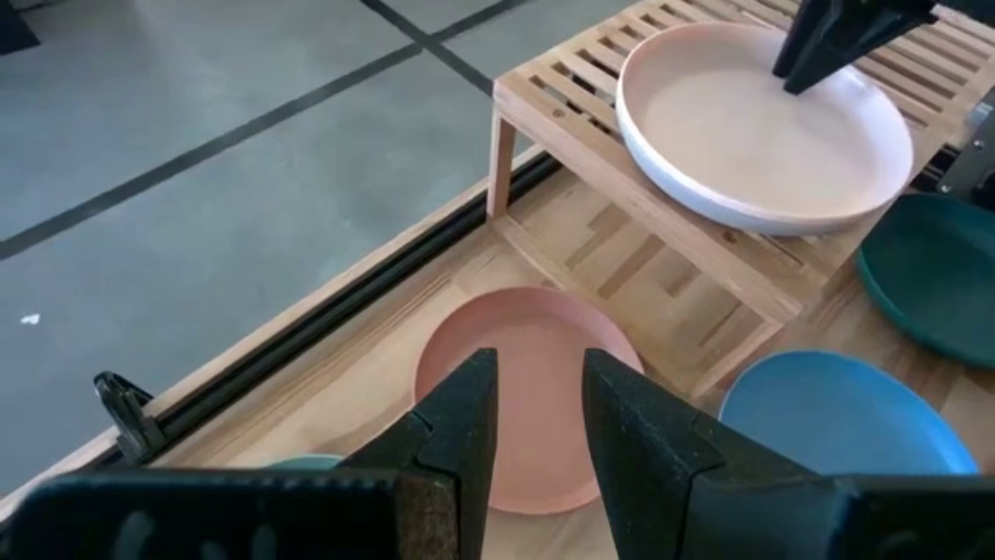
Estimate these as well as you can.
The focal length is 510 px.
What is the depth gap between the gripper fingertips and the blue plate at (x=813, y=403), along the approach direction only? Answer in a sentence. The along-axis distance from the fingertips to the blue plate at (x=813, y=403) works out to 10.5 in.
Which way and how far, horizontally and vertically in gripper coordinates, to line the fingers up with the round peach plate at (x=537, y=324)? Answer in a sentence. The sideways and vertical offset from the gripper's axis to the round peach plate at (x=537, y=324) is 0.8 in right and 5.2 in down.
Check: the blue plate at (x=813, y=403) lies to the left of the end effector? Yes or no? No
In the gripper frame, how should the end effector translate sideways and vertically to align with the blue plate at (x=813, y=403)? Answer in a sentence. The in-plane displacement from the gripper axis to the blue plate at (x=813, y=403) amounts to 10.0 in right and 7.2 in down.
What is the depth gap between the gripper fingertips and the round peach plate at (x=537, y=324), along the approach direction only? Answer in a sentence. Depth-wise, along the approach, the round peach plate at (x=537, y=324) lies in front of the fingers by 12.4 in.
